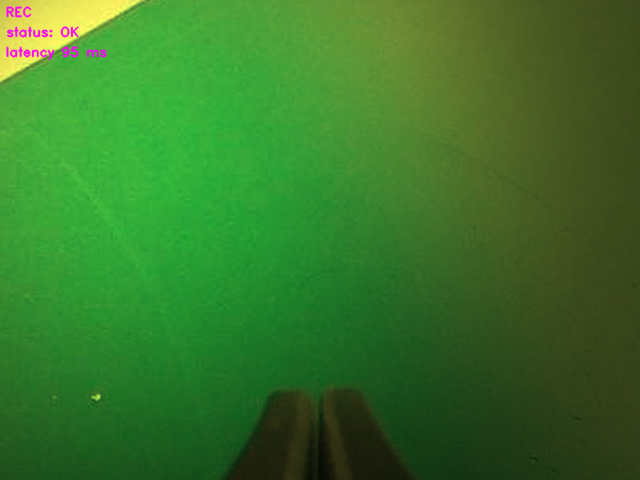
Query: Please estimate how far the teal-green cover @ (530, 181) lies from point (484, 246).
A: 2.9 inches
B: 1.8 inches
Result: B
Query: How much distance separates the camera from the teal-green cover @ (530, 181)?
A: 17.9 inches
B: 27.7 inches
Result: A
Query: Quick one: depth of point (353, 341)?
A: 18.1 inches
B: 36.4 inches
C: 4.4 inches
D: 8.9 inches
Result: A
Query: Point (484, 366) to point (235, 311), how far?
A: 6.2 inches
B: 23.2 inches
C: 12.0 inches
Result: A
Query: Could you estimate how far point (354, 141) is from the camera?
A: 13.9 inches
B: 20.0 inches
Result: B
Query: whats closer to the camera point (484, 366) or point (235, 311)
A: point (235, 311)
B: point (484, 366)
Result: B
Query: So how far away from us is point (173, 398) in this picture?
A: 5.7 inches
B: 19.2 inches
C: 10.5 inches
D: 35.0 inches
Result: B
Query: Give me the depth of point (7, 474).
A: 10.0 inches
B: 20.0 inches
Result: B
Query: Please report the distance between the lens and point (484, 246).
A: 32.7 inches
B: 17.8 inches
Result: B
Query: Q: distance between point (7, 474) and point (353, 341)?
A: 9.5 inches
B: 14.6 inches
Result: A
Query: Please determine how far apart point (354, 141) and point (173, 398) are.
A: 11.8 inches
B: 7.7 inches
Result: B
